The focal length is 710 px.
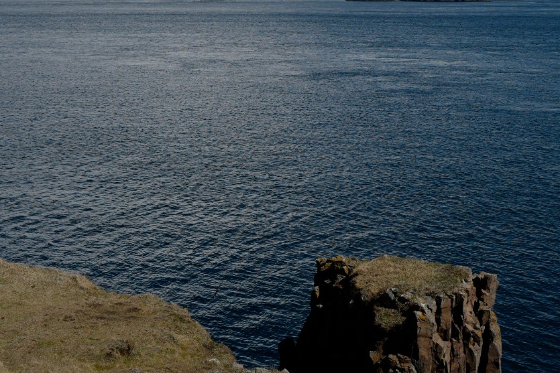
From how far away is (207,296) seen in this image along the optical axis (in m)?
51.1

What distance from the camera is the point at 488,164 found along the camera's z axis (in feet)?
245

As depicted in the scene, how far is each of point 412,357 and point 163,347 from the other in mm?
13280

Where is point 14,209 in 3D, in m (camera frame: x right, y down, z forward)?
(-23.06, 1.87, 68.26)

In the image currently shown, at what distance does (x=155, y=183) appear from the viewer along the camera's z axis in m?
74.1

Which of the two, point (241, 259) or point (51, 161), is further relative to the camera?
point (51, 161)

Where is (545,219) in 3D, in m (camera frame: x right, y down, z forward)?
(22.91, 2.98, 59.35)

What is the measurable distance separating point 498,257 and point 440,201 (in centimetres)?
1204

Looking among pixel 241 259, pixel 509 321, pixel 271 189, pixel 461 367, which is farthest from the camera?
pixel 271 189

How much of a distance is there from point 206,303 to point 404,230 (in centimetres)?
1752

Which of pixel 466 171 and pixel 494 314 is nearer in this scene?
pixel 494 314

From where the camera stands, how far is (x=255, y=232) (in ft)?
200

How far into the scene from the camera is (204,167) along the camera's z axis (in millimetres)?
79149

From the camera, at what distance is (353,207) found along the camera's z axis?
64.4 metres

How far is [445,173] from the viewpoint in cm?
7208

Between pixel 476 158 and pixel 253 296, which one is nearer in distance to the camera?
pixel 253 296

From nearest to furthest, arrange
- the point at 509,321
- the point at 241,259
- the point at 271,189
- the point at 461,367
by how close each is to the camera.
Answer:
the point at 461,367, the point at 509,321, the point at 241,259, the point at 271,189

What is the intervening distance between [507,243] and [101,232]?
33.2 m

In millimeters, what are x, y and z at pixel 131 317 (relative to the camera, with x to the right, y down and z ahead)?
(-8388, 7567, 44434)

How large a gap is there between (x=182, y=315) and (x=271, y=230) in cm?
1696

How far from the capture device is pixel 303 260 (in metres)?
55.3

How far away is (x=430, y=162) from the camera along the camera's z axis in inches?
3000

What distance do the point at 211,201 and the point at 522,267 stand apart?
29743 millimetres
